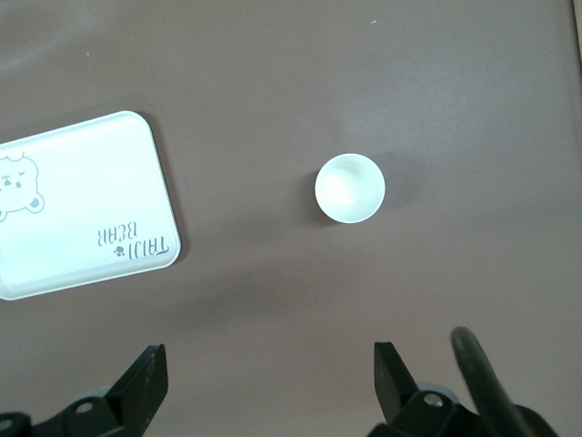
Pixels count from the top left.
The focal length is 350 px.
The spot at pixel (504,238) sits 18.1 in from the camera.
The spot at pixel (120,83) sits 18.8 in from the camera.
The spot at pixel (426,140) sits 17.8 in from the camera.
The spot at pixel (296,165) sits 18.6 in from the camera.
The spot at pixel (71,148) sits 19.5 in from the camera.
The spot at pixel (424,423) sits 3.7 in from the camera.
